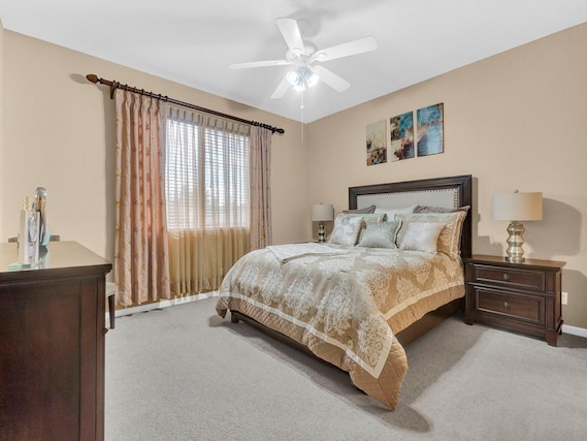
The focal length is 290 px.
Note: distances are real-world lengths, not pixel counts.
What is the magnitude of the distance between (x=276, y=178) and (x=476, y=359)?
11.5ft

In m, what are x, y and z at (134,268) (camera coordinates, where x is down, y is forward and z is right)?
(0.53, 3.15, -1.80)

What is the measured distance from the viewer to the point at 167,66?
3.24 metres

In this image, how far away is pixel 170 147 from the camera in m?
3.48

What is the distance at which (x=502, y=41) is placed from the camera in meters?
2.99

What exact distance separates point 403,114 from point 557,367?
308 cm

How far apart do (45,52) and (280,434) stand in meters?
3.82

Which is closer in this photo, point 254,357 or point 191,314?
point 254,357

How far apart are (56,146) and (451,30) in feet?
13.1

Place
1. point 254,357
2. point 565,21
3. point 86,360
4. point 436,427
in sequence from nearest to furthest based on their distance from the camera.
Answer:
point 86,360 < point 436,427 < point 254,357 < point 565,21

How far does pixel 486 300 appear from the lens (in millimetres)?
2843

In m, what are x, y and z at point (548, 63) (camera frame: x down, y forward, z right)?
(-1.52, 2.91, 2.46)

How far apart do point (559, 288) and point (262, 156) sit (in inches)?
144

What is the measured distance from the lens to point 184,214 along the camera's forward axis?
3596mm

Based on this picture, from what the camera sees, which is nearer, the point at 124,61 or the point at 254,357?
the point at 254,357

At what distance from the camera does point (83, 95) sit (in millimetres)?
2911

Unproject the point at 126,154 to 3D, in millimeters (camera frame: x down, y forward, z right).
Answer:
(-726, 3068, -1839)

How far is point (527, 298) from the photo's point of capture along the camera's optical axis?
2614 mm

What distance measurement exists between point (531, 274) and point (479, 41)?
230cm

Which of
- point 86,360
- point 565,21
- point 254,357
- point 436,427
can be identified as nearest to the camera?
point 86,360

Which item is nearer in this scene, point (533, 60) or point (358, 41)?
point (358, 41)

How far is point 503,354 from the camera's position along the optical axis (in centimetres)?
231

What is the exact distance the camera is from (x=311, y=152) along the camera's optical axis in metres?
5.21
